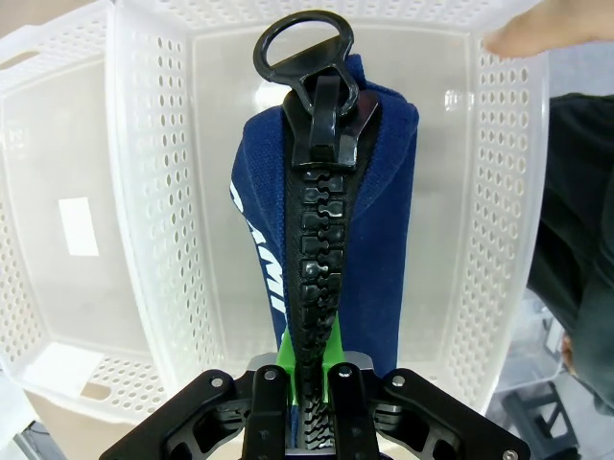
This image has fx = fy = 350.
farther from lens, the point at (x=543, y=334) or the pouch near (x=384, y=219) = point at (x=543, y=334)
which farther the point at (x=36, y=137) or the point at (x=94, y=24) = point at (x=36, y=137)
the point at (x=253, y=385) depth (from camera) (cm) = 9.8
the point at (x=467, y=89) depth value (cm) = 19.8
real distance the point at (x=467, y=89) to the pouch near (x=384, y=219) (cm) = 13.9
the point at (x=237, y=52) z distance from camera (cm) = 20.0
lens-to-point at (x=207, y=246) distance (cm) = 24.6
